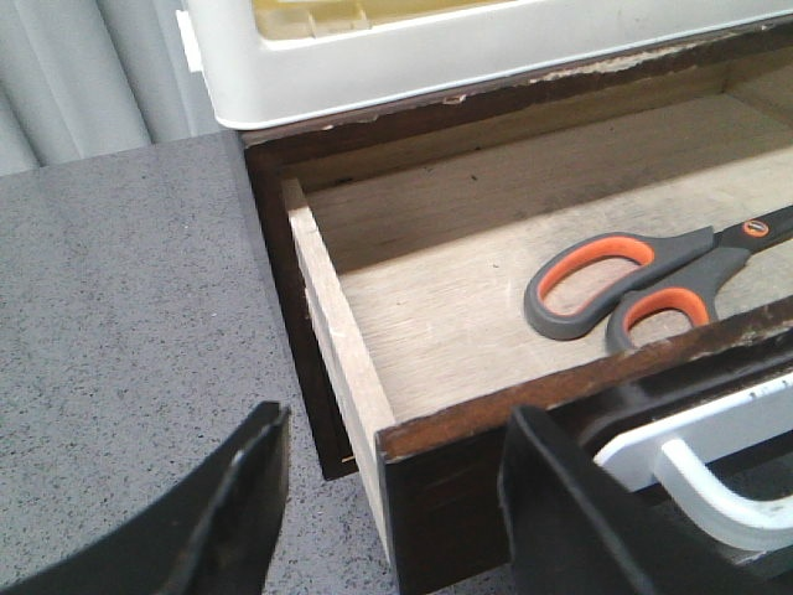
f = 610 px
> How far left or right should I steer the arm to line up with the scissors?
right: 13.0 centimeters
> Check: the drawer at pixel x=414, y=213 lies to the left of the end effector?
no
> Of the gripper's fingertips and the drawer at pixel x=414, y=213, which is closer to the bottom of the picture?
the gripper's fingertips
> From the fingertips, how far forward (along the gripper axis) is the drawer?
approx. 22.1 centimeters
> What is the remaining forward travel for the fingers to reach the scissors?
approx. 15.8 centimeters
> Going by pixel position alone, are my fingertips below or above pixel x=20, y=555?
above
